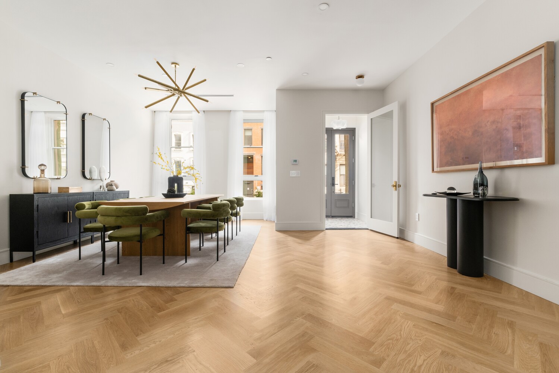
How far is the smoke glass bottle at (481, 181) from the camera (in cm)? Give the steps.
Opposite edges: (480, 161), (480, 196)
Actual span ≈ 38.4 cm
Apparent span = 196 - 161 = 35 px
Focal length ≈ 250 px
Depth = focal length · actual span / apparent span = 250 · 38.4 / 35 = 274.3 cm
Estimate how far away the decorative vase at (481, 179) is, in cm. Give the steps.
Opposite edges: (480, 161), (480, 196)
Actual span ≈ 38.4 cm
Apparent span = 196 - 161 = 35 px
Depth = focal length · actual span / apparent span = 250 · 38.4 / 35 = 274.3 cm
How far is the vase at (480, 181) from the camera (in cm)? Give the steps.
Opposite edges: (480, 161), (480, 196)
Actual span ≈ 38.5 cm
Apparent span = 196 - 161 = 35 px
Depth = focal length · actual span / apparent span = 250 · 38.5 / 35 = 275.0 cm
